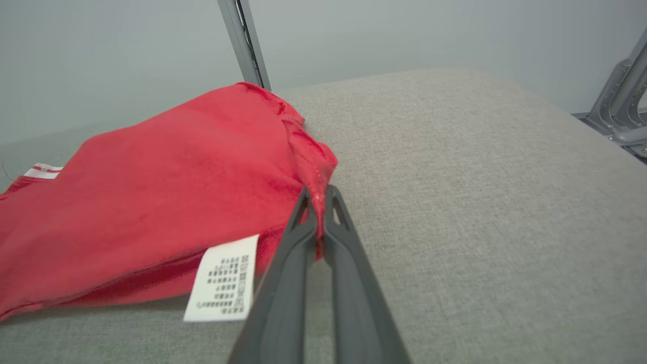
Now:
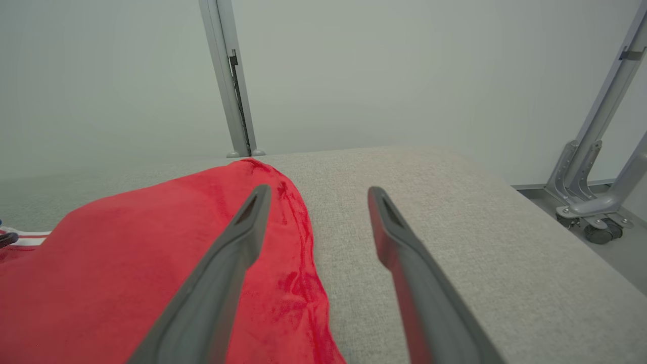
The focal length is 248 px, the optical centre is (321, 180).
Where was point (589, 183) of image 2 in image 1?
[640, 110]
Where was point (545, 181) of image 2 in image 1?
[588, 109]
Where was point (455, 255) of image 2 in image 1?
[478, 161]
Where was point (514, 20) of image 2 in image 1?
out of view
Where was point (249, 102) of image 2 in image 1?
[259, 41]
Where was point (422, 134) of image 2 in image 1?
[450, 62]
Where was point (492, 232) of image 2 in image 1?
[522, 139]
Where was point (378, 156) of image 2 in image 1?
[398, 78]
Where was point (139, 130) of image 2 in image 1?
[156, 82]
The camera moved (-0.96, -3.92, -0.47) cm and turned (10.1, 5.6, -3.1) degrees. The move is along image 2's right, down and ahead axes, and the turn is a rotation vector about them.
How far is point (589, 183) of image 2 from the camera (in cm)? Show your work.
Same point in image 1: (640, 110)
Lens distortion: too large to triangulate
Depth by eye ~ 75.4 cm
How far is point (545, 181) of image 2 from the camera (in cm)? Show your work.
Same point in image 1: (588, 109)
Lens distortion: too large to triangulate
Depth by eye ~ 80.3 cm
